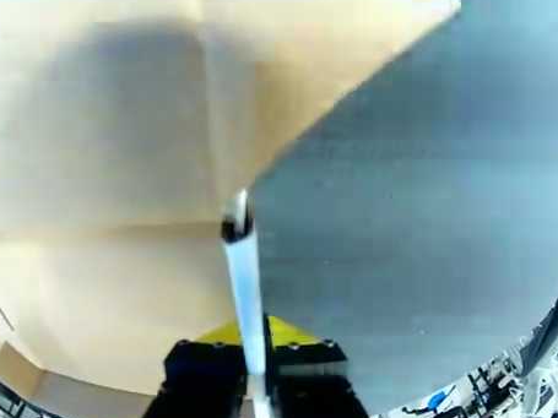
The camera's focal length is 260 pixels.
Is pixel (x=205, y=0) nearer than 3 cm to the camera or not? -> no
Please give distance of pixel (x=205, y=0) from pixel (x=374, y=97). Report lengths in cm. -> 6.6 cm
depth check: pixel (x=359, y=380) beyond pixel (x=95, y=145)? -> yes
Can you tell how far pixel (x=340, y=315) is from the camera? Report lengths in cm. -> 11.1 cm
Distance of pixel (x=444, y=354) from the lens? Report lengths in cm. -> 15.3 cm
